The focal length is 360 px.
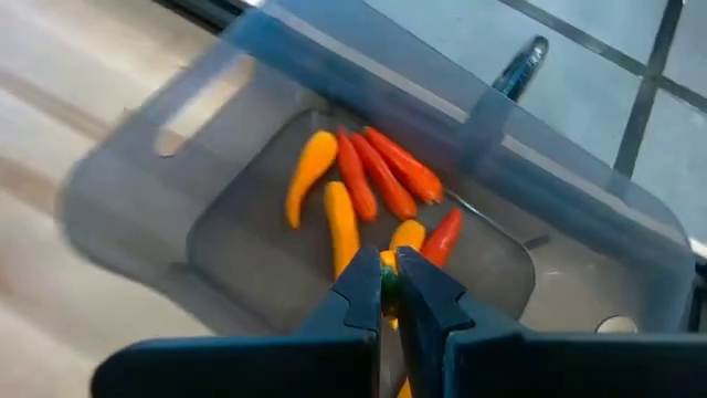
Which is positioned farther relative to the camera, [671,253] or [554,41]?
[554,41]

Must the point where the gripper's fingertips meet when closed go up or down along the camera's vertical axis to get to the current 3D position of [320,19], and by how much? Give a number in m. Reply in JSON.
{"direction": "up", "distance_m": 0.101}

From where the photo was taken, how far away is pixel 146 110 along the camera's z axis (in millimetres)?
209

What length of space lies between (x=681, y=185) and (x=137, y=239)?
68.52 inches

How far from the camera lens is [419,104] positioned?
0.644 feet

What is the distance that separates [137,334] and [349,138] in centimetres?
14.9

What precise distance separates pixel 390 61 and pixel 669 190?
159.9 centimetres

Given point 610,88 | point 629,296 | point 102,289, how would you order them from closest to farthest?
point 102,289, point 629,296, point 610,88

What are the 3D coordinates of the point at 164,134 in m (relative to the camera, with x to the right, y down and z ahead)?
(-0.114, -0.038, 0.206)

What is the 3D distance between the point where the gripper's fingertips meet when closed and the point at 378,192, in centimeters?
9.9

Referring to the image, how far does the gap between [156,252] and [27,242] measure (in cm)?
6.3

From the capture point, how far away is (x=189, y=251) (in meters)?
0.19

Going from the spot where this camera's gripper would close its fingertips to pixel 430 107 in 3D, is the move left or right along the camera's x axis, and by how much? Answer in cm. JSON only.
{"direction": "right", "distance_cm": 2.8}

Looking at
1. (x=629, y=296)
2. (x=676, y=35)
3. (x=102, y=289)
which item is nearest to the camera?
(x=102, y=289)

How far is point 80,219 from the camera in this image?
0.19 meters

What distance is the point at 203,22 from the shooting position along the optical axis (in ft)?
0.75

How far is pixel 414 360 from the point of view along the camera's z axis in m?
0.08

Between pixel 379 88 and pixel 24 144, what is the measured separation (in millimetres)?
196

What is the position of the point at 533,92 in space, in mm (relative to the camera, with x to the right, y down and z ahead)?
(662, -414, 1362)

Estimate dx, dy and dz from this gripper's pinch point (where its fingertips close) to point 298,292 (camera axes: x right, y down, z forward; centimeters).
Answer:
(-4.3, 3.0, 8.0)

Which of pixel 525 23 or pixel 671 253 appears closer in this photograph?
pixel 671 253

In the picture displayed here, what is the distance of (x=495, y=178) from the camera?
0.21m

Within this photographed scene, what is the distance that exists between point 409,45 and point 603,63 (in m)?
1.71

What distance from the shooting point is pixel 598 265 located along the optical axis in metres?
0.21

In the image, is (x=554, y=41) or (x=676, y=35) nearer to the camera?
(x=554, y=41)

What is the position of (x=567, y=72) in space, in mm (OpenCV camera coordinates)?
(827, -512, 1418)

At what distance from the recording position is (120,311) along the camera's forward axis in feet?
0.58
